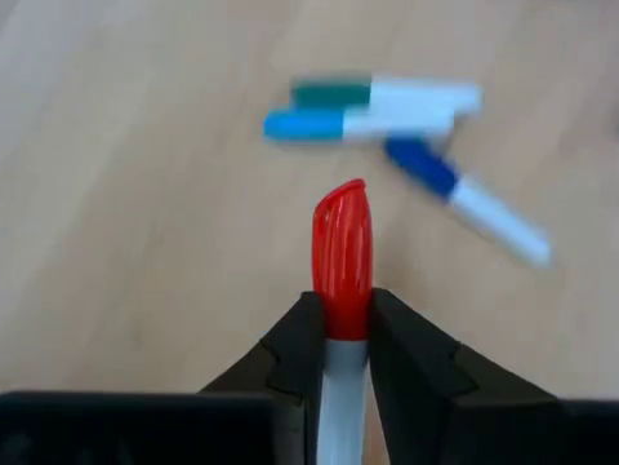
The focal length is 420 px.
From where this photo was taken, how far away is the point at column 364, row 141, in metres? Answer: It's roughly 0.206 m from the lens.
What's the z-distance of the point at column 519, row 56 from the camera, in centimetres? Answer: Somewhere near 20.3 cm.
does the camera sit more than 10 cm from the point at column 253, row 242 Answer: Yes.
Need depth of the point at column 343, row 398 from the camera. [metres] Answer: It's roughly 0.099 m from the lens.
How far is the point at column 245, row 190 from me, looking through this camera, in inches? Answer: 8.2 in or so.
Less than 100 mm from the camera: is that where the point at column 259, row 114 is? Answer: No.
